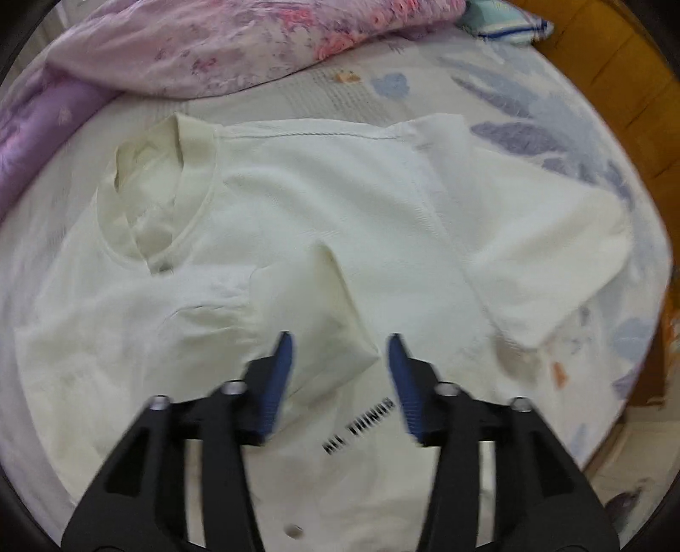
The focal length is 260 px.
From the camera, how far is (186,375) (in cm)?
16.4

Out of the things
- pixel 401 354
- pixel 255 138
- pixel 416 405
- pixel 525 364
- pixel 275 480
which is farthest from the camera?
pixel 255 138

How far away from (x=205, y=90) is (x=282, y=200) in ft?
0.777

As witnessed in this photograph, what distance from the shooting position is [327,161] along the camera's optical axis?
24.8cm

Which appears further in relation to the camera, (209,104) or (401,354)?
(209,104)

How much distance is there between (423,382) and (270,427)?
0.055m

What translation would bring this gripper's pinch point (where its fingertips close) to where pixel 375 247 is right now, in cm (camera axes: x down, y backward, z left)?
(-5.7, -9.1, -2.9)

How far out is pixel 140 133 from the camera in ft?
0.807

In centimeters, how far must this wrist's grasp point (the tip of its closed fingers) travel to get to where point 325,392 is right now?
7.3

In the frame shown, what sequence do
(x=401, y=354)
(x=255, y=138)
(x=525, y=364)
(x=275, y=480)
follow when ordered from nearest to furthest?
(x=401, y=354) < (x=275, y=480) < (x=525, y=364) < (x=255, y=138)

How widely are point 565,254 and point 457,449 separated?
34.0 cm

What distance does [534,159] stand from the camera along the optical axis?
321 mm

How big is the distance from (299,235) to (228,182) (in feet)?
0.315

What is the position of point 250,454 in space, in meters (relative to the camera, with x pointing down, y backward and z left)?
(0.145, -0.165, 0.074)

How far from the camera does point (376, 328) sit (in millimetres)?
200

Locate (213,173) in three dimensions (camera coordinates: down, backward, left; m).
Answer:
(-0.103, -0.230, 0.131)

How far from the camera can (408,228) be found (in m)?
0.229

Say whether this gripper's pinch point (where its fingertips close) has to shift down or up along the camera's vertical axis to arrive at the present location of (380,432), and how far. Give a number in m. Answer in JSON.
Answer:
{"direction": "down", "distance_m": 0.093}

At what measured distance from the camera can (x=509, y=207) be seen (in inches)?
10.62

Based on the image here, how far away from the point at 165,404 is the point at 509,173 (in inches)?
16.30

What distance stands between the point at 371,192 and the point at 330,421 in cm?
20.3

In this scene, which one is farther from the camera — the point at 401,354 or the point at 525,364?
the point at 525,364

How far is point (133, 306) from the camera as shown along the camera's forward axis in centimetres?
17.5

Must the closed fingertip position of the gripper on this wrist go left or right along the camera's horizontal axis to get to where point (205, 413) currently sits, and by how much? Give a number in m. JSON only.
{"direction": "left", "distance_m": 0.041}

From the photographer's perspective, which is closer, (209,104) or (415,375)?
(415,375)

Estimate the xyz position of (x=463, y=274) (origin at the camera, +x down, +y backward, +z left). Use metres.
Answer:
(0.000, -0.220, -0.110)

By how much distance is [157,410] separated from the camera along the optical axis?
61 mm
